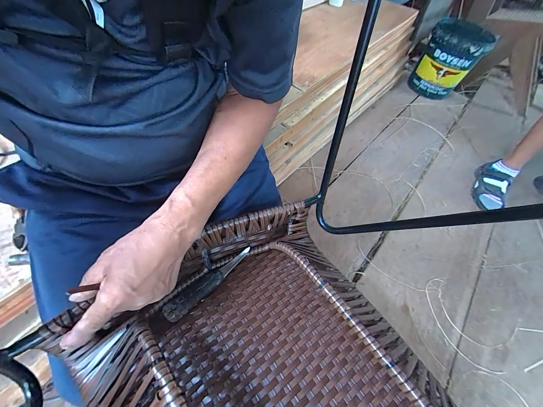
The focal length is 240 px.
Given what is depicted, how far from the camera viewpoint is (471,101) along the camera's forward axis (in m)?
1.485

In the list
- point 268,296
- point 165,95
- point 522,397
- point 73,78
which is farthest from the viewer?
point 522,397

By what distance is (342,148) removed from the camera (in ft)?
3.517

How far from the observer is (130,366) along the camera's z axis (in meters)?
0.251

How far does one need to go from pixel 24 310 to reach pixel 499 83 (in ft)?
8.218

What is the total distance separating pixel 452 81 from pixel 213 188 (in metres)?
1.671

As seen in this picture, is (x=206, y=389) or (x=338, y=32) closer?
(x=206, y=389)

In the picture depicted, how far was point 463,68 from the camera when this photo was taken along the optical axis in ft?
4.057

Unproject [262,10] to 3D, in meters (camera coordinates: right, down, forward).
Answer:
(-0.008, -0.176, 0.218)

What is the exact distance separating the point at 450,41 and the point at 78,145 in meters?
1.653

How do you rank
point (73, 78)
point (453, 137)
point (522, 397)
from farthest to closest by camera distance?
1. point (453, 137)
2. point (522, 397)
3. point (73, 78)

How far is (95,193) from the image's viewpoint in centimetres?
32.3

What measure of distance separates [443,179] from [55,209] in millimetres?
1271

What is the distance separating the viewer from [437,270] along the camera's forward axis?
785 millimetres

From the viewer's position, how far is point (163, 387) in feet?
0.724

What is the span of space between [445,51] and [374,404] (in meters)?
1.596

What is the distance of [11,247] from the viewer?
14.79 inches

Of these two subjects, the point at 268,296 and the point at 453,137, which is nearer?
the point at 268,296

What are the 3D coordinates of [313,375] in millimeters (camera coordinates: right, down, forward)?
(52, 213, 297)

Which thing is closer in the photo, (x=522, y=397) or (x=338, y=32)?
(x=522, y=397)

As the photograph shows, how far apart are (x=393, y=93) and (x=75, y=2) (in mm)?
1609

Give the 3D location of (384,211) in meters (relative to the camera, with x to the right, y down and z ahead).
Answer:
(0.419, 0.030, 0.887)

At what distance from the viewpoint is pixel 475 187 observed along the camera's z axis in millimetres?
1008
